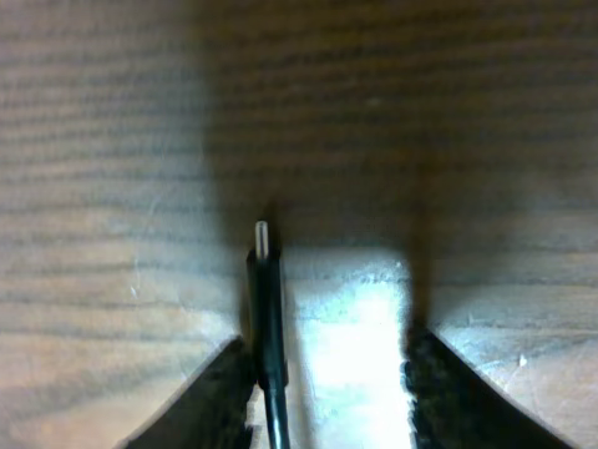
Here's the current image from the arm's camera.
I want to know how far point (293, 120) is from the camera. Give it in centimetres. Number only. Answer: 7.3
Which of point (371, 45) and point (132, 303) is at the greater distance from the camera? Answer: point (132, 303)
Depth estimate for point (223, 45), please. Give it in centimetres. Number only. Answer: 6.9
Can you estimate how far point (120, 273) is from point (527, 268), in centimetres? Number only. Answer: 8.9
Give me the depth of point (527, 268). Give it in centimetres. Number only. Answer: 8.0
